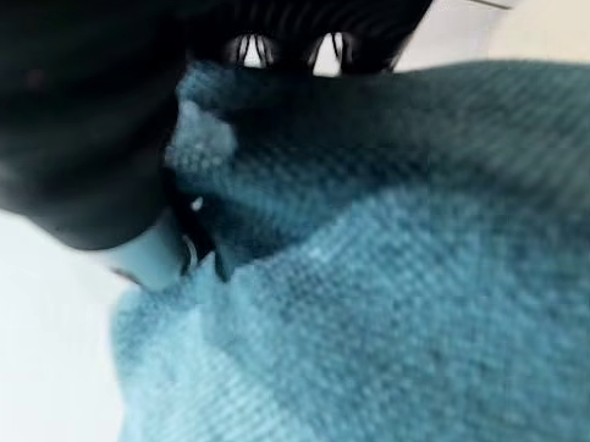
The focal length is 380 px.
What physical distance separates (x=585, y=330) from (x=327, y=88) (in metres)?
0.06

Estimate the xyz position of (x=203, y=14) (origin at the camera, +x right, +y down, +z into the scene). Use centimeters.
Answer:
(-1.5, -3.3, 6.1)

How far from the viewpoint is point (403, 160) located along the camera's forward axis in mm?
72

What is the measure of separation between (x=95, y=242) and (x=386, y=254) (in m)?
0.06

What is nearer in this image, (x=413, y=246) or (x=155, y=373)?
(x=413, y=246)

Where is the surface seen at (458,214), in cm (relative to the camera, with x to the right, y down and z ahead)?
(2.6, -0.1, 6.6)

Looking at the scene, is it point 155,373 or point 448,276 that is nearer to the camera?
point 448,276

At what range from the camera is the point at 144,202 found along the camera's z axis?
7.1 centimetres

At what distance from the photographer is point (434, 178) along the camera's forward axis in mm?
69

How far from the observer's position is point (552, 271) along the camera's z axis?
5.9cm

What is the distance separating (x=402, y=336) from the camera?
0.215 feet

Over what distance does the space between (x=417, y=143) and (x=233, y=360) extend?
2.16 inches

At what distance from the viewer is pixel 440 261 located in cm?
6.6

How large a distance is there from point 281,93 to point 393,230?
0.04 meters

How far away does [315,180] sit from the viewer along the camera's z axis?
0.08 meters

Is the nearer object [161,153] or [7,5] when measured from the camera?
[7,5]

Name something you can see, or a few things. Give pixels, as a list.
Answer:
- fabric (396,318)

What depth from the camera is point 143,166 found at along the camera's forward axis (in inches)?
2.54
